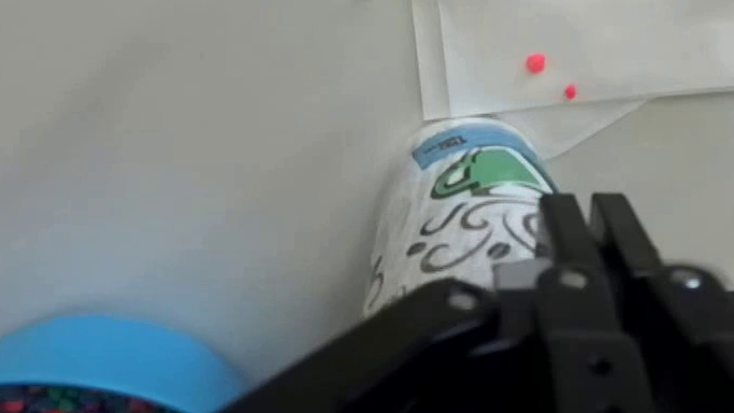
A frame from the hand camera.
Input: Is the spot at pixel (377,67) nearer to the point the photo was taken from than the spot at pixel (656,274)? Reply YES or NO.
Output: NO.
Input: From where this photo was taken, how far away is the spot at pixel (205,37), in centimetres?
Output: 26.8 centimeters.
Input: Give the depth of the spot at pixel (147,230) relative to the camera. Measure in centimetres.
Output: 31.0 centimeters.
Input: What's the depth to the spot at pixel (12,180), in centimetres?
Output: 29.8 centimeters.
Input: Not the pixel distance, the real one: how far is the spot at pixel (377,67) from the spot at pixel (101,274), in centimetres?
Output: 13.9 centimeters.
